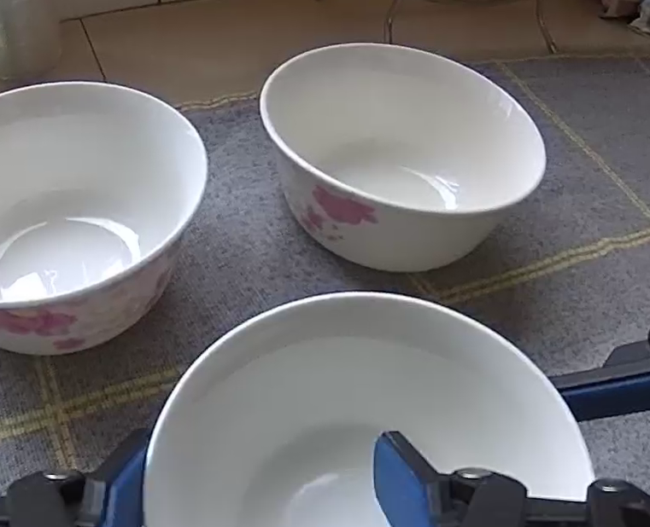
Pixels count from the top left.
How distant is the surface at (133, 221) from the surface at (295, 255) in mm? 64
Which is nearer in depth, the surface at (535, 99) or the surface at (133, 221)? surface at (133, 221)
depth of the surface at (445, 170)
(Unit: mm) 280
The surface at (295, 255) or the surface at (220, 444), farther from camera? surface at (295, 255)
